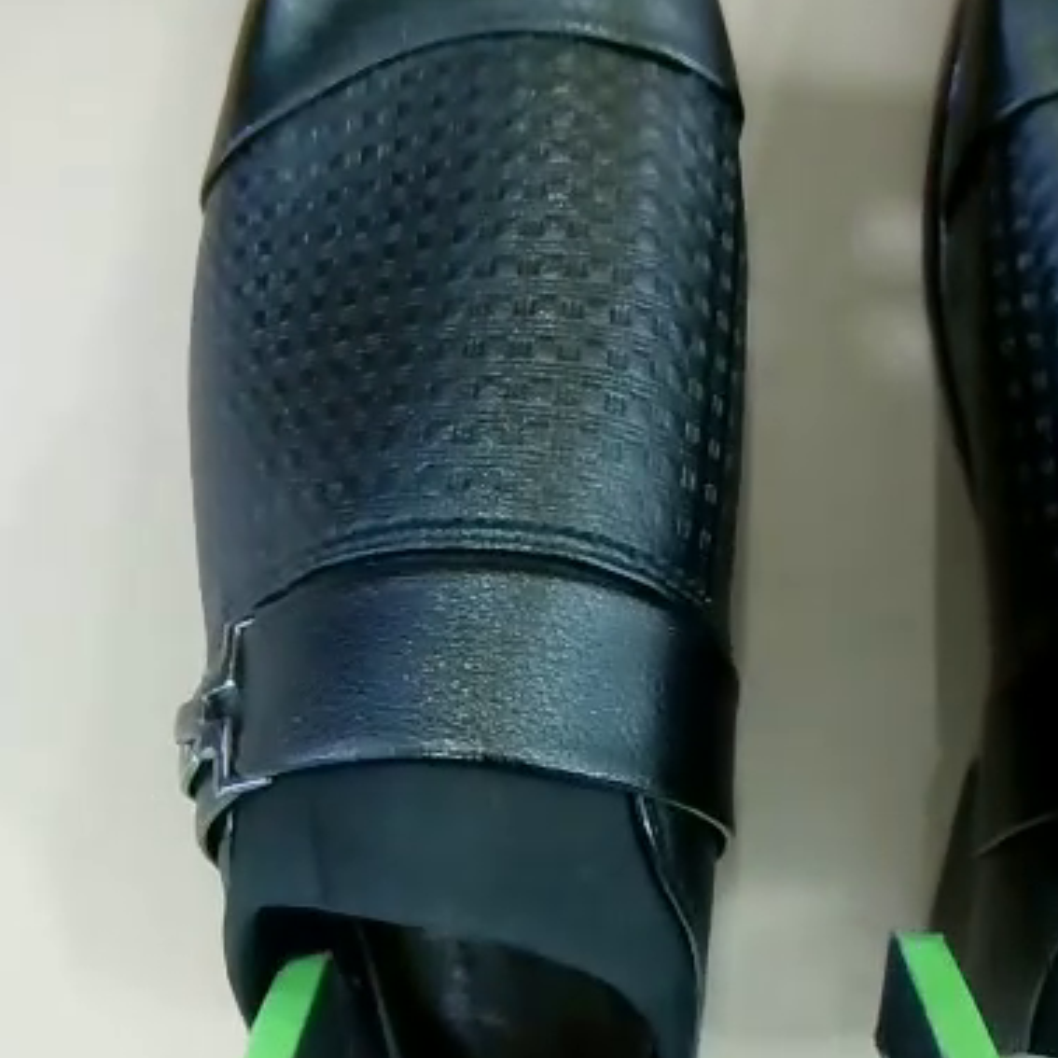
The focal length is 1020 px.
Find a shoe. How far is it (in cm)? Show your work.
Pixel: (468, 334)
Endpoints: (210, 639), (728, 653)
Span in the image = √((728 − 210)² + (653 − 639)²) = 518 px
Physical span ≈ 6.5 cm
Distance from the camera = focal length × physical span / span in the image = 1020 × 6.5 / 518 = 12.8 cm
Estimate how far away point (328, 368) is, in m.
0.123
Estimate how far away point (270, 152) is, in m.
0.132
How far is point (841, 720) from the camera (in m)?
0.204
